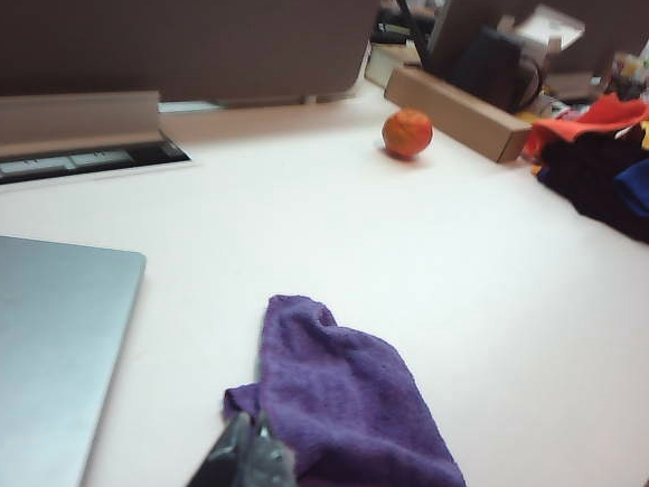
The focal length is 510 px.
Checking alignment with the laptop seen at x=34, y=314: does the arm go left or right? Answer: Left.
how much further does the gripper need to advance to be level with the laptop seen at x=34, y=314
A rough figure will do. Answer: ~24 centimeters.
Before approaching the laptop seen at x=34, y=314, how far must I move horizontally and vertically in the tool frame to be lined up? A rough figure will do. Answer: Left: 19 centimeters, down: 16 centimeters.
